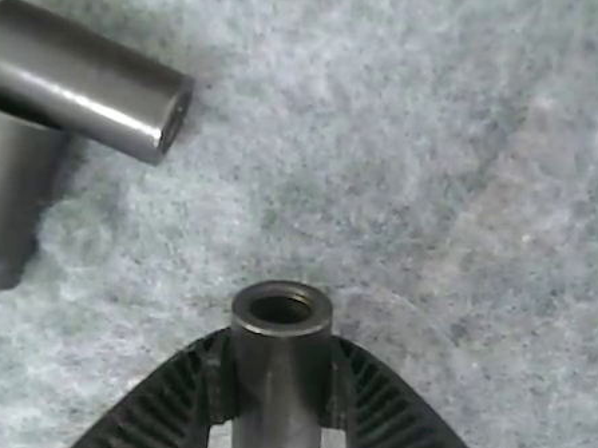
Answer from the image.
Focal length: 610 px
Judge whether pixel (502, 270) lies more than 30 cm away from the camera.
no

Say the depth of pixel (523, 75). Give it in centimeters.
12.0

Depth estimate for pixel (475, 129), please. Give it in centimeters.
12.2

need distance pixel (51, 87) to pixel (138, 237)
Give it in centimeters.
3.5

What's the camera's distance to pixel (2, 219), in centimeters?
11.5

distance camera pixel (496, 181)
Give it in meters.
0.125

